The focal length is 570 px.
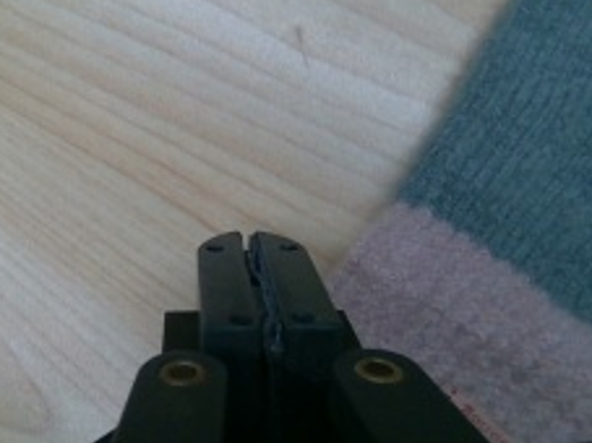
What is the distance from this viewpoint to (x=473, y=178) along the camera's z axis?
0.410ft

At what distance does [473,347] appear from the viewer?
0.119m

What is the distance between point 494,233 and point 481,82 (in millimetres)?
33

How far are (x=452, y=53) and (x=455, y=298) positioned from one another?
5.3cm

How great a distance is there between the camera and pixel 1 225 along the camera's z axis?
0.121 m

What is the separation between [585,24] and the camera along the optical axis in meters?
0.132

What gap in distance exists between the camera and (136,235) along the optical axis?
0.122 meters

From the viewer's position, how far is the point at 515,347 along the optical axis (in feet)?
0.389

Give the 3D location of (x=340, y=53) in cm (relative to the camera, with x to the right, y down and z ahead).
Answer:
(0.9, -3.7, 13.0)

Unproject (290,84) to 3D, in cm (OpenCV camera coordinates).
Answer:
(-0.2, -3.0, 12.8)

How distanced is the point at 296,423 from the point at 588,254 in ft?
0.249

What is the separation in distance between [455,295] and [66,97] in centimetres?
9.6

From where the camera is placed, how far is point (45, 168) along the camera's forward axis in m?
0.123

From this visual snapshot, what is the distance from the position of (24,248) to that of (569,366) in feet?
0.378

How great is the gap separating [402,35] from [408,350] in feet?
0.223

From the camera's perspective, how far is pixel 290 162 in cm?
12.6

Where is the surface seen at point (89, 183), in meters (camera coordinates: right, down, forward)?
(-0.047, -0.009, 0.123)

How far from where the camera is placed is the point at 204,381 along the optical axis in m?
0.067
